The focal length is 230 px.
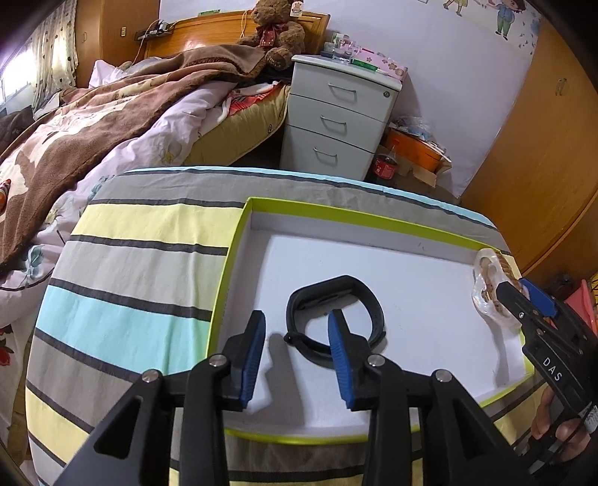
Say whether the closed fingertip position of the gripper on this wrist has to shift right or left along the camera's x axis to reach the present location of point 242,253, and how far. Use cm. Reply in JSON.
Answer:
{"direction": "left", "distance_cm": 3.7}

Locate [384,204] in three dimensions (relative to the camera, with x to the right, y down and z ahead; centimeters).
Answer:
(9.8, -5.8, 23.5)

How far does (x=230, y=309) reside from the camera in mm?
136

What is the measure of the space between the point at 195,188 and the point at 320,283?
15.5cm

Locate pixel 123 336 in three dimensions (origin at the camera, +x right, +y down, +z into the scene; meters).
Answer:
(-0.116, 0.054, 0.117)

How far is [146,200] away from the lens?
0.188 metres

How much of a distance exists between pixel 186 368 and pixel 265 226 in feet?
0.392

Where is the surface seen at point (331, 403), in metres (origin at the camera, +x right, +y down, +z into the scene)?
(0.022, 0.088, 0.117)

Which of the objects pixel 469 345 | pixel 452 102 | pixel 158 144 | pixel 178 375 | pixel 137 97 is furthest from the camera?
pixel 452 102

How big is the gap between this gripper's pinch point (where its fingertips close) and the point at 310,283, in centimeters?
3.8

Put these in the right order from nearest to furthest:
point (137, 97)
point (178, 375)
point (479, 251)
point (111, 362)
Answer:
1. point (178, 375)
2. point (111, 362)
3. point (479, 251)
4. point (137, 97)

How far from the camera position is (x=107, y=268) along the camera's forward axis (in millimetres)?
141

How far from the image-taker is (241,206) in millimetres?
198

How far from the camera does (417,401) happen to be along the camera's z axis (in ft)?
0.203

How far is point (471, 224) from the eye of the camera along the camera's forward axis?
10.14 inches

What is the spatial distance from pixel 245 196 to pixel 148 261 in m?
0.105

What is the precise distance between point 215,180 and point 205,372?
19.5cm

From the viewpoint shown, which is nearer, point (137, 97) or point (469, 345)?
point (469, 345)

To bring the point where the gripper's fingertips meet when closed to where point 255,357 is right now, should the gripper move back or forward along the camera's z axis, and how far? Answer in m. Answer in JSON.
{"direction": "back", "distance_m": 0.042}

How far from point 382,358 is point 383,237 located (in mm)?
129

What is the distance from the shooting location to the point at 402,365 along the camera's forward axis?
0.445ft

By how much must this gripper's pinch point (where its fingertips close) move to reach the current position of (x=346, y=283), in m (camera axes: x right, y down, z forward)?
(0.034, -0.017, 0.017)

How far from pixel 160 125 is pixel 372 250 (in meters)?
0.493

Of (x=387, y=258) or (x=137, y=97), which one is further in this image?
(x=137, y=97)

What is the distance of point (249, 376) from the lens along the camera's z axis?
7.6 centimetres

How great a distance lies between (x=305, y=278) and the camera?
16.5cm

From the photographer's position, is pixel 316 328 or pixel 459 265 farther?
pixel 459 265
